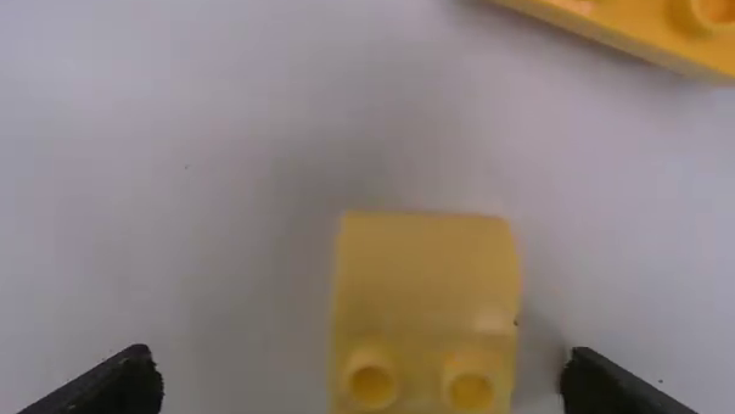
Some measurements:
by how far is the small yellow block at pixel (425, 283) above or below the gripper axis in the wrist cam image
up: 2.6 centimeters
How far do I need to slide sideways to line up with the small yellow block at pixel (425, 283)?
right: 1.1 centimeters
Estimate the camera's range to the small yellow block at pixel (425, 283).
7.8 centimeters
